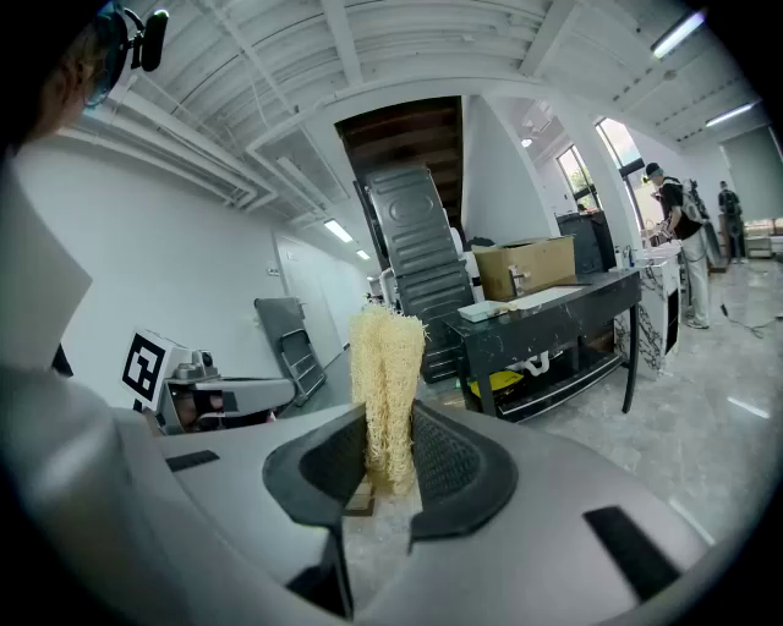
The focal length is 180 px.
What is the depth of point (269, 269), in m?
2.010
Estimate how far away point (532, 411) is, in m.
0.712
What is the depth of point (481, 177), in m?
1.780
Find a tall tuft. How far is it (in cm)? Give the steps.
Location: (387, 366)
Endpoints: (352, 399), (414, 399)
Size in the image = 414 − 352 = 62 px
Real size ≈ 3.5 cm
Depth = focal length × real size / size in the image = 180 × 3.5 / 62 = 10.2 cm
